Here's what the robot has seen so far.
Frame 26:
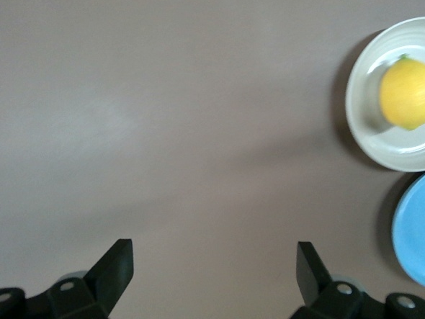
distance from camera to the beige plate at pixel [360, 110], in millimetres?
370
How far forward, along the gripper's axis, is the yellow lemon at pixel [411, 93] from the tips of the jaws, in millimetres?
164
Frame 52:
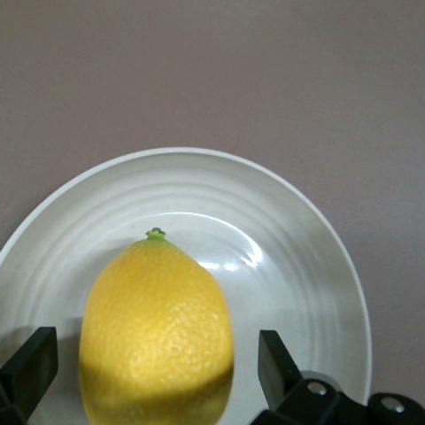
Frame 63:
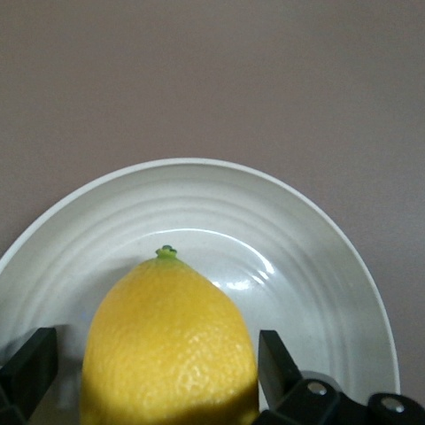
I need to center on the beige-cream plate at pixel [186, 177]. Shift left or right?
right
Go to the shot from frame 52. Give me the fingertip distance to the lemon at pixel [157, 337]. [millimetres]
54
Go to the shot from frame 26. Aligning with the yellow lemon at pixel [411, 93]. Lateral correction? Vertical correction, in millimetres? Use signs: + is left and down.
(-215, -112)
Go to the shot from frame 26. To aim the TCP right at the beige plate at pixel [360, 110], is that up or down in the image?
up
